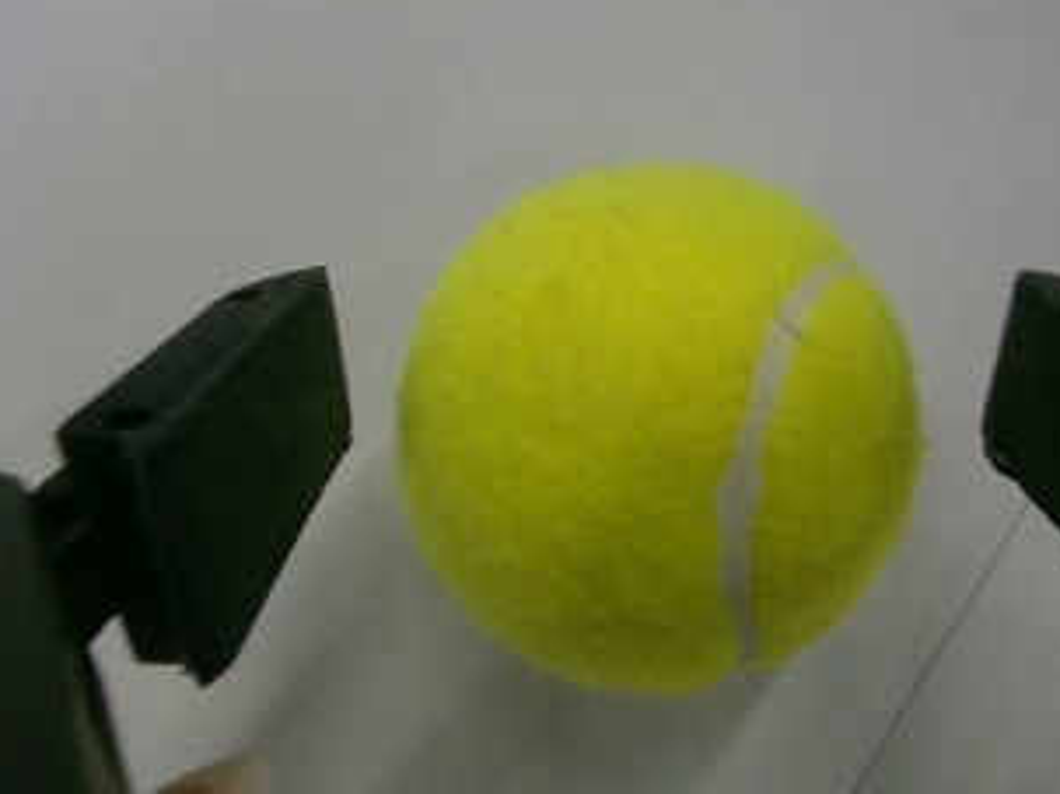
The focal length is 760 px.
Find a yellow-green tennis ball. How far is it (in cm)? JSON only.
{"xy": [662, 442], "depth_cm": 6.9}
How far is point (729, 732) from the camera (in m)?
0.12
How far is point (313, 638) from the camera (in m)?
0.12
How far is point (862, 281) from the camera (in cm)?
8.3
